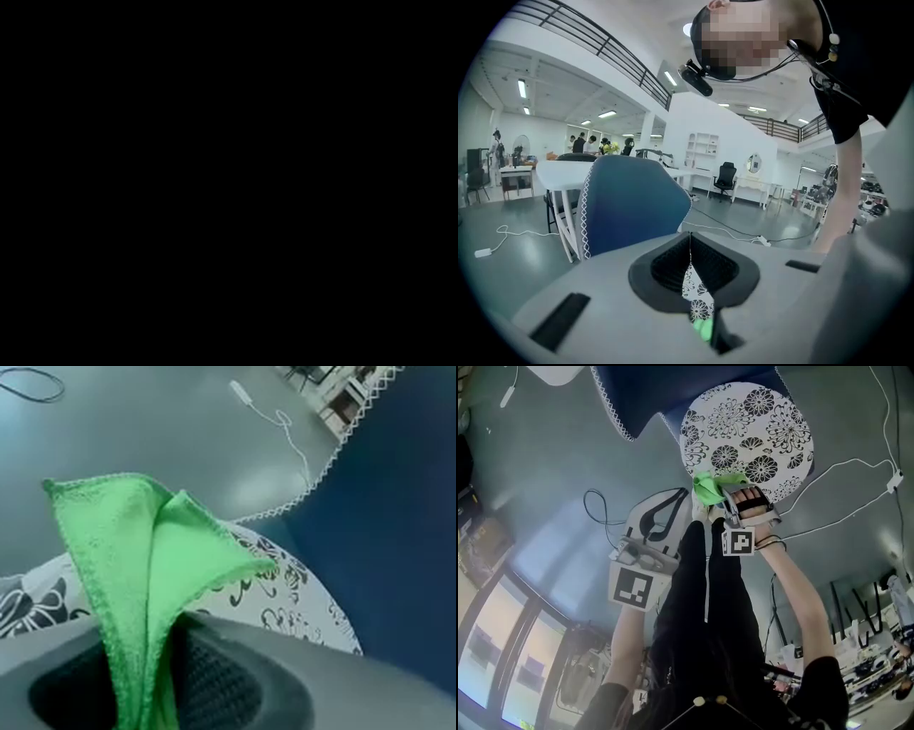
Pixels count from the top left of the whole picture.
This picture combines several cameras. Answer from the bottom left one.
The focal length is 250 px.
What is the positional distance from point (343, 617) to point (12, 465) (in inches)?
30.48

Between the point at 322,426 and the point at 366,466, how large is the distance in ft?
7.51

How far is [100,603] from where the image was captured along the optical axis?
90 millimetres

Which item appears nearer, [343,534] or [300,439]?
[343,534]

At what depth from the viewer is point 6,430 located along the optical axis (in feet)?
1.61

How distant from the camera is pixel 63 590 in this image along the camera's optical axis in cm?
13.6

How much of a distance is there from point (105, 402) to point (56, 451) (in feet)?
1.10

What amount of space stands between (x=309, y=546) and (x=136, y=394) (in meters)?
0.97

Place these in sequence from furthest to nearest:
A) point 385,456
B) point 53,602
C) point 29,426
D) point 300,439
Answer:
point 300,439
point 29,426
point 385,456
point 53,602

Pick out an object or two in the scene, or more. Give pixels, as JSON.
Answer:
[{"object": "green cloth", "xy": [139, 551]}]

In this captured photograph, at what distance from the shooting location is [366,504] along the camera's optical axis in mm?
266

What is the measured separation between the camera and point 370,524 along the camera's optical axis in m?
0.27

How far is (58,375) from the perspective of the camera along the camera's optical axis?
671mm

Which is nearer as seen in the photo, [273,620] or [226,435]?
[273,620]

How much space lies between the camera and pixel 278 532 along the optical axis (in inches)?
12.89

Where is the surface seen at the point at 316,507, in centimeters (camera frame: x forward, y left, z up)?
(30.8, -10.6, 4.5)

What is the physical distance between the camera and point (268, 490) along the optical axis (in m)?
1.15

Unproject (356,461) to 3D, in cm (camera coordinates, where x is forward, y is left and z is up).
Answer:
(25.8, -13.9, 8.4)
